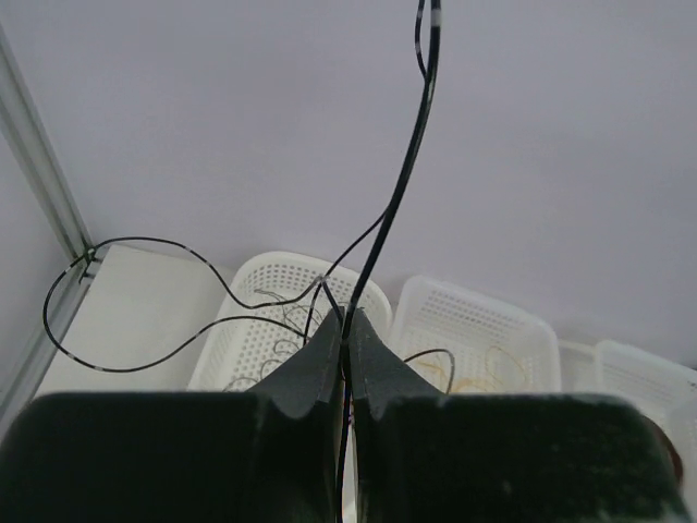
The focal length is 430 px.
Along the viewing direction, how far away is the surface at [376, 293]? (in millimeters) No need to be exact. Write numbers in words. six hundred sixty-two millimetres
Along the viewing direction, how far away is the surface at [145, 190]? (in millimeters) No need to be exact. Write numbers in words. five hundred seventy-five millimetres
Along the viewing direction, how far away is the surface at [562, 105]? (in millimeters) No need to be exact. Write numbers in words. four hundred eighteen millimetres
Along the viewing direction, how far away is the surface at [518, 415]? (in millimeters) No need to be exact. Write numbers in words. thirty-three millimetres
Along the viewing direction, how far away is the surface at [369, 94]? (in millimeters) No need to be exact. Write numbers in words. four hundred twenty-eight millimetres
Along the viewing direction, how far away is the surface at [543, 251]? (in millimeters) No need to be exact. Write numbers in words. six hundred two millimetres
